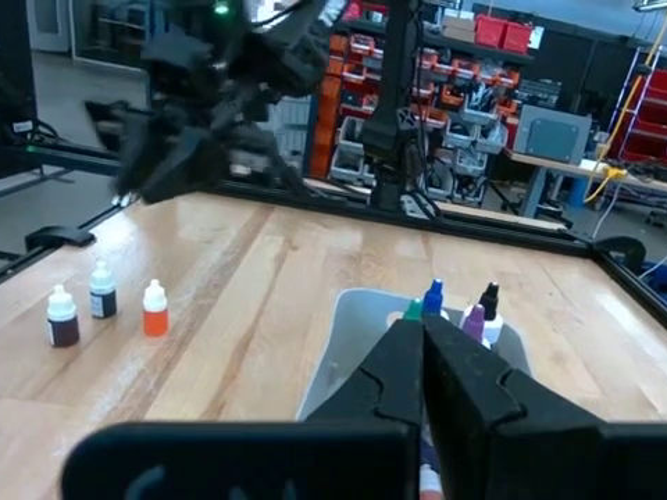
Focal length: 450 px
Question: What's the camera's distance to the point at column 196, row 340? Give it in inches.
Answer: 15.5 in

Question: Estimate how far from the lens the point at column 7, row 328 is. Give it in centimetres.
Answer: 37.7 cm

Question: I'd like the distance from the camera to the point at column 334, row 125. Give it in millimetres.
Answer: 2391 mm

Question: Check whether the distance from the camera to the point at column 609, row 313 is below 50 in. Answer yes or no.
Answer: yes

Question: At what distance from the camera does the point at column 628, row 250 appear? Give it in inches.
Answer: 27.8 in

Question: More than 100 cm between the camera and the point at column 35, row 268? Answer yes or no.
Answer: no

